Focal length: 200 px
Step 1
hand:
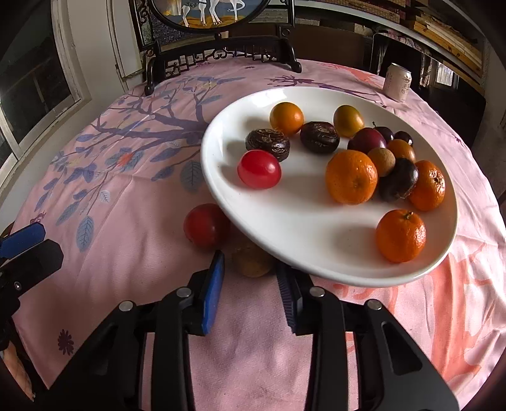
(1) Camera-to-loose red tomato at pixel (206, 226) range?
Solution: 11.9 centimetres
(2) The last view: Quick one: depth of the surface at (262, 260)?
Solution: 11.0 centimetres
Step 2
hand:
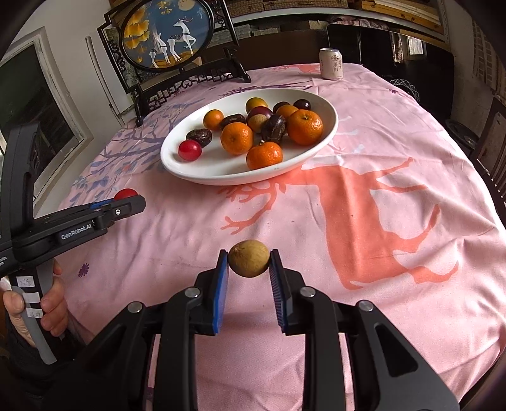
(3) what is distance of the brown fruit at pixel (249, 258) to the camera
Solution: 10.7 centimetres
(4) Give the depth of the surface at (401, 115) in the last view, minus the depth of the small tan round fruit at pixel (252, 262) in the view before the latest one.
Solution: 13.0 centimetres
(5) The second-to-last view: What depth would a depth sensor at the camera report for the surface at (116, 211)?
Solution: 15.6 centimetres
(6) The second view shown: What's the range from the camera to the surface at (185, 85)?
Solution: 53.5 centimetres
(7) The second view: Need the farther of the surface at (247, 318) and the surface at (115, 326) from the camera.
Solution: The surface at (247, 318)
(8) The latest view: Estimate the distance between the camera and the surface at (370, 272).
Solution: 12.2 centimetres
